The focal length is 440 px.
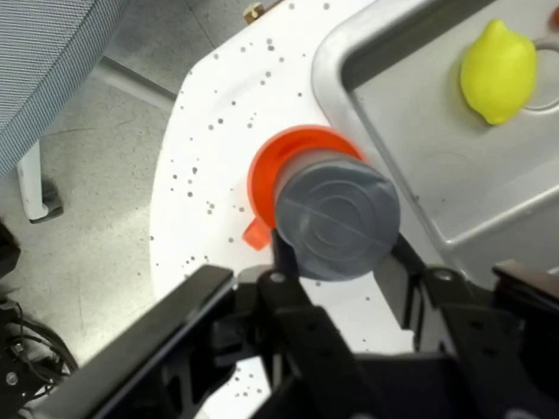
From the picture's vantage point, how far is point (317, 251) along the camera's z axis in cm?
14.7

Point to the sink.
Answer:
(451, 190)

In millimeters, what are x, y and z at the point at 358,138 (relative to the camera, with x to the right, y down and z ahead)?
(42, -38, 235)

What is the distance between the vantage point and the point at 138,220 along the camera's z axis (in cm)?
84.7

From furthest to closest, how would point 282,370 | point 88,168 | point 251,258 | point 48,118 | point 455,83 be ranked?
point 88,168 > point 48,118 > point 455,83 > point 251,258 > point 282,370

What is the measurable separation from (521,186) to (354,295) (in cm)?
14.1

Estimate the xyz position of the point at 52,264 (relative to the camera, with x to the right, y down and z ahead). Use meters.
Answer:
(-0.466, 0.113, 0.890)

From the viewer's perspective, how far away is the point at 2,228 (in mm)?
863

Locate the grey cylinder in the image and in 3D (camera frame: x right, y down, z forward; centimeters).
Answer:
(337, 217), at (1.9, 0.3, 14.6)

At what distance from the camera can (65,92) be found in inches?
14.67

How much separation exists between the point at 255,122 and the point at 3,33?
0.244 meters

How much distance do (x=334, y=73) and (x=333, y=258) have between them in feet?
0.389

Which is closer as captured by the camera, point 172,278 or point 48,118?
point 172,278

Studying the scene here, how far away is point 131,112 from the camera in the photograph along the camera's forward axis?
0.802 metres

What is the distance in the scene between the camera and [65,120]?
820 millimetres

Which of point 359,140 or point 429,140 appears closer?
point 359,140

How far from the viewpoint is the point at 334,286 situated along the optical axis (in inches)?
10.24

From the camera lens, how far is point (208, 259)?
264 mm

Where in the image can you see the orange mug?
(261,177)

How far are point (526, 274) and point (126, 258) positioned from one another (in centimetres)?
83.4

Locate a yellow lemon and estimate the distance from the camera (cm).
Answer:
[499, 73], 25.4 cm
